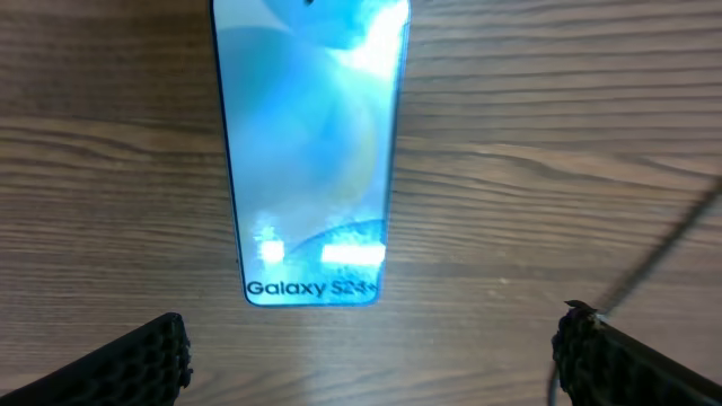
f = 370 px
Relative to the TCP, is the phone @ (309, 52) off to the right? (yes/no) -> No
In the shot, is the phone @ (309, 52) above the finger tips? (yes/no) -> Yes
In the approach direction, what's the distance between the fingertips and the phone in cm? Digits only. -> 8.6
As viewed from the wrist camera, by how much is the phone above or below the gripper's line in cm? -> 6.2 up
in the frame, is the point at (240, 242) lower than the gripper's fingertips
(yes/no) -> No
